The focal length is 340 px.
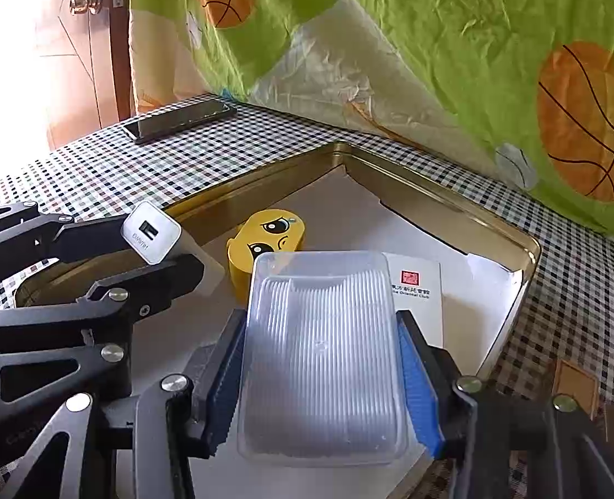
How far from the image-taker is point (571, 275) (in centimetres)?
25.2

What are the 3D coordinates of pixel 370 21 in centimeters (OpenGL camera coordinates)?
(7.2, 26.3, -32.4)

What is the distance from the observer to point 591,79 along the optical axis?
0.21m

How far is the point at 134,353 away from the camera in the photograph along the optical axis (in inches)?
6.61

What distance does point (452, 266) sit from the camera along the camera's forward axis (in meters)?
0.25

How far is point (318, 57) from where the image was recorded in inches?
15.15

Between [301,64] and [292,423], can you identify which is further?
[301,64]

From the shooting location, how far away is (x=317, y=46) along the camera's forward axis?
377 millimetres

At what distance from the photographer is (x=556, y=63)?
0.736 feet

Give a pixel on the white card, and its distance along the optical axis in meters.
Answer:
[418, 292], 0.186 meters

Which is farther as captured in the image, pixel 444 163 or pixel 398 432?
pixel 444 163

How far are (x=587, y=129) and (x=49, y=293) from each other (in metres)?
0.47

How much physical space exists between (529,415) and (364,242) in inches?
7.93

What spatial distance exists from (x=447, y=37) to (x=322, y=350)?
335 mm

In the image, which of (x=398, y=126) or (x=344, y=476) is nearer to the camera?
(x=344, y=476)

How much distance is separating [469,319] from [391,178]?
0.444 ft

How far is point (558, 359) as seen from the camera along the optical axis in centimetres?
16.6

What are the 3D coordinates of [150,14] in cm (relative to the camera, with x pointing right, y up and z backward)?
(-28.8, 41.5, -45.3)
